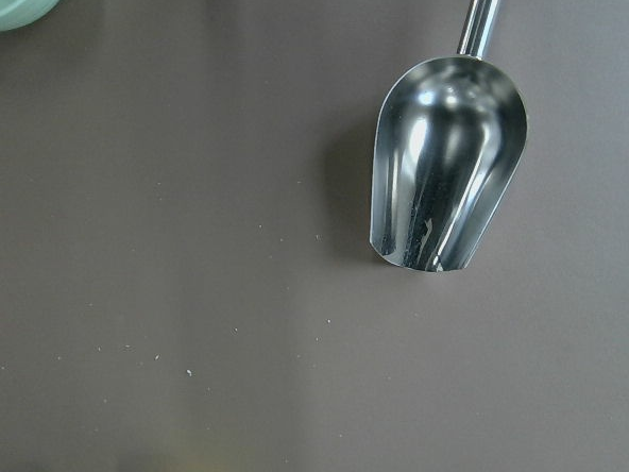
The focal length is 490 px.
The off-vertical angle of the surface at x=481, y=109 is 61 deg.
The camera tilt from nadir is 6 deg.
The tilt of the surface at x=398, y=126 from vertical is 61 deg.
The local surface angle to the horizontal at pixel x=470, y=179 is 7 deg.
